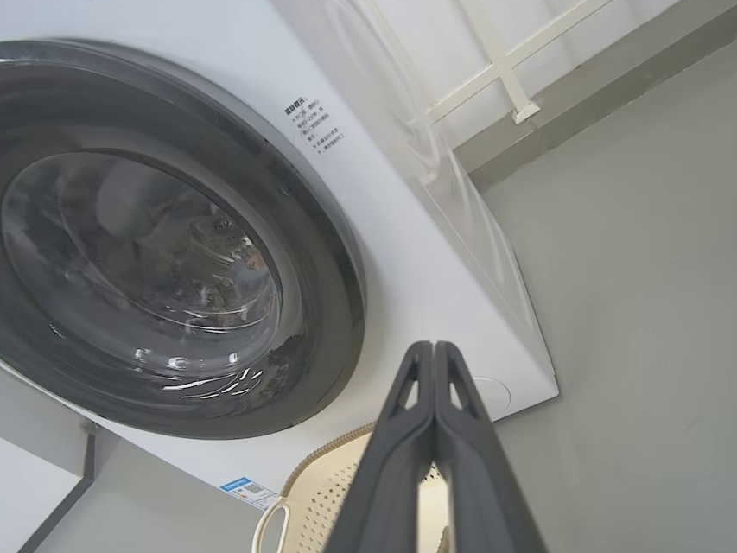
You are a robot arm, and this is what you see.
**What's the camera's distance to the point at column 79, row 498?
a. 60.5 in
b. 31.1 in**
a

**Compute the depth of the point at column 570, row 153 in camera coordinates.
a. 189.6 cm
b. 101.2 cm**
b

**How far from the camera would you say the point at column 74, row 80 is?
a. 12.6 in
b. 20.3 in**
a

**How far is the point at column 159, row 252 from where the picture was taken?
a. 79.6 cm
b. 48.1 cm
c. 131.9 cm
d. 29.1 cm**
b

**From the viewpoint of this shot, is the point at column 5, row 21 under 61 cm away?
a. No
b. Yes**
b

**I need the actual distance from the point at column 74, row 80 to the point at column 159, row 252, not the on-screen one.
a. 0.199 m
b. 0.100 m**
a

